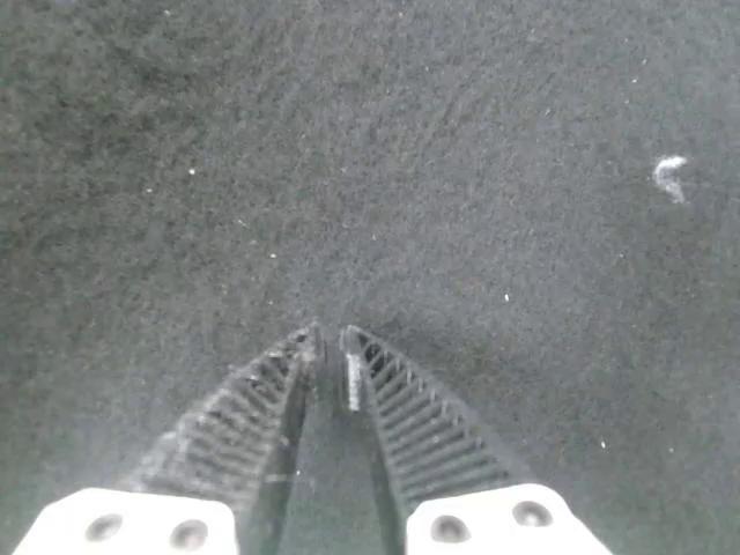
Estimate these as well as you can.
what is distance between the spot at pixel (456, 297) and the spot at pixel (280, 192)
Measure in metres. 0.052 m
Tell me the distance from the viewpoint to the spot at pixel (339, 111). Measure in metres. 0.134 m
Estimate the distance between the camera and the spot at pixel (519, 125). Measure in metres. 0.138 m
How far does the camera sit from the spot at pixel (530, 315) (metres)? 0.137 m
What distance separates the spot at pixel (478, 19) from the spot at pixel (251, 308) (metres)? 0.095 m
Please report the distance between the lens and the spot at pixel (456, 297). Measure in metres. 0.136 m
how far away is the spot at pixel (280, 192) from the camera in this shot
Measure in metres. 0.132 m
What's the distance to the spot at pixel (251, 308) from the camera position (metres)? 0.131 m
